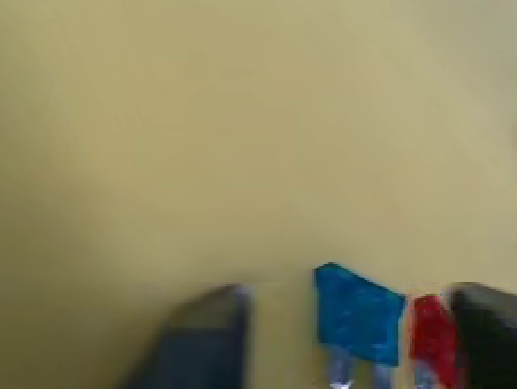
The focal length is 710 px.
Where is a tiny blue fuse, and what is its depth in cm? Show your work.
Pixel: (361, 311)
Opposite edges: (348, 387), (361, 277)
Span in the image = √((361 − 348)² + (387 − 277)²) = 111 px
Real span ≈ 1.8 cm
Depth = focal length × real span / span in the image = 710 × 1.8 / 111 = 11.5 cm
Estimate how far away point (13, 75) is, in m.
0.09
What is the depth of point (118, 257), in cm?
9.2
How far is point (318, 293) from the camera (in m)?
0.11
